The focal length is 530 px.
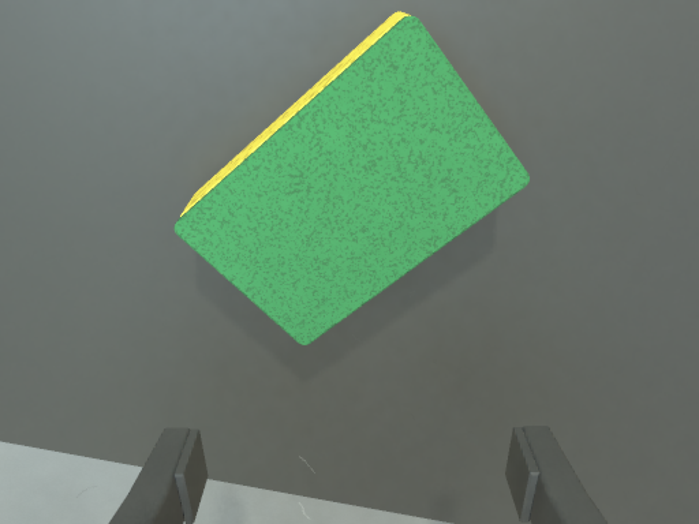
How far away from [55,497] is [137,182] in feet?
0.577

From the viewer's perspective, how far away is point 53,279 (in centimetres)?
20.2

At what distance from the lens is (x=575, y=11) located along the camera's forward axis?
0.541ft

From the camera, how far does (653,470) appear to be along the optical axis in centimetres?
26.4

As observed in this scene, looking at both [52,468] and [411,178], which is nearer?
[411,178]

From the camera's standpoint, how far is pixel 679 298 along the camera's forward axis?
0.217 metres

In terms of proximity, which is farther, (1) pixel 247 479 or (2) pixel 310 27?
(1) pixel 247 479

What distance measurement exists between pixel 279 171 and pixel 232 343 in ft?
0.302

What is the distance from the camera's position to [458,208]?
6.41 inches

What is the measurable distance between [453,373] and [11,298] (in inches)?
7.17

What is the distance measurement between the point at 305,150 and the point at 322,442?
150 millimetres

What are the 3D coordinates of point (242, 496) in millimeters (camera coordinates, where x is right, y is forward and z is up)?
(-54, 263, -117)

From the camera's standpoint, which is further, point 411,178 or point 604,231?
point 604,231

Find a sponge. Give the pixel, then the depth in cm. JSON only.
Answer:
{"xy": [354, 183], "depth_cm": 15.8}

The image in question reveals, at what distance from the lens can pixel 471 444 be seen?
25.1cm

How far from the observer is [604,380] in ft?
0.773

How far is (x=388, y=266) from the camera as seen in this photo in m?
0.172

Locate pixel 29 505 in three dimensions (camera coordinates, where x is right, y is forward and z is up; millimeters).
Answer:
(-158, 261, -121)
